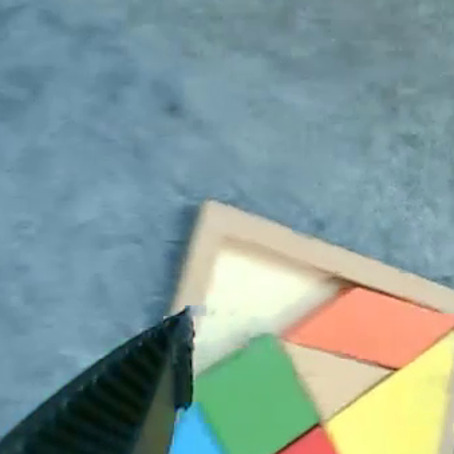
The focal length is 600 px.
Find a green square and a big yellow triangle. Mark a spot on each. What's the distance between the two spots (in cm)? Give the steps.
Green square: at (256, 405), depth ≈ 20.3 cm
Big yellow triangle: at (386, 437), depth ≈ 21.8 cm
Offset across the image ≈ 5.0 cm
Depth offset = 21.8 − 20.3 = 1.5 cm
Straight-line distance = √(offset across the image² + depth offset²) = √(5.0² + 1.5²) = 5.2 cm
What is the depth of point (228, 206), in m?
0.209
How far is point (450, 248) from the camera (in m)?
0.248
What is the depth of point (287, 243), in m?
0.217
